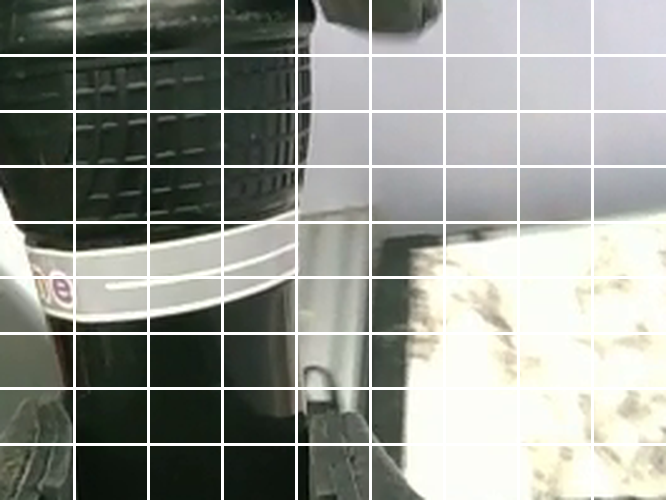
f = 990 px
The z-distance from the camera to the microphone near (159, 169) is 10.7 centimetres.
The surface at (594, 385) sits 63.0 centimetres from the camera.
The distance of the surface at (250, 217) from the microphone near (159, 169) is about 1.3 centimetres.
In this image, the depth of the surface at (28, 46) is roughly 10.2 centimetres.
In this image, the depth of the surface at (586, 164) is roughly 74.2 centimetres.
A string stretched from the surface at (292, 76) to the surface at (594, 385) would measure 55.2 centimetres.
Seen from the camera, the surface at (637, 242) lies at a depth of 70.6 centimetres.
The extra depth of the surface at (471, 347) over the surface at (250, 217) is 56.2 centimetres.
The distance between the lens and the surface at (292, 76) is 11.5 centimetres.
